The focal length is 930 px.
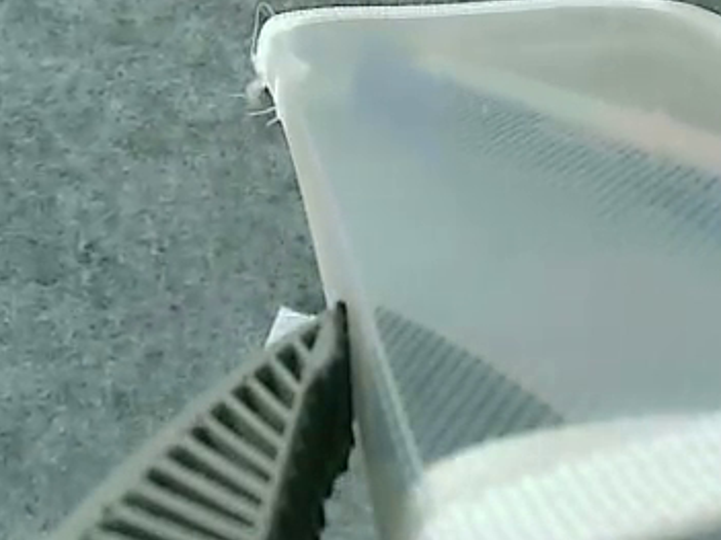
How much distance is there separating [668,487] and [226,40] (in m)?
0.202

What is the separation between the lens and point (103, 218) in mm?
253

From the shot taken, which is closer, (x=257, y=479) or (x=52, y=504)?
(x=257, y=479)

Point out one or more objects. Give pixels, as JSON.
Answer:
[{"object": "pouch wall", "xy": [621, 251]}]

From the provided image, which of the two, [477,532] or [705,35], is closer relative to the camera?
[477,532]

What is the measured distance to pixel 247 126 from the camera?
0.253m

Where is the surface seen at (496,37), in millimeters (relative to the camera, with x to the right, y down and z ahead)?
(38, -65, 254)

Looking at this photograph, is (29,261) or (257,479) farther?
(29,261)

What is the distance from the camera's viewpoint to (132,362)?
0.247 m

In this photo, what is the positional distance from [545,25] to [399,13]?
0.134ft

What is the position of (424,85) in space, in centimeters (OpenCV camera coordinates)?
(1.7, -4.9, 24.5)

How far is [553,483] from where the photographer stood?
88mm

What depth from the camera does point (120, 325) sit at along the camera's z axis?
0.249 meters

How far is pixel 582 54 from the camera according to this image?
0.819 ft

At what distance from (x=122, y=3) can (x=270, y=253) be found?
0.081m

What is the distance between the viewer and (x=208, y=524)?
0.093 metres

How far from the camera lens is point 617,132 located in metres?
0.238

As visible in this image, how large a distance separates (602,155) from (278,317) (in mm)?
94
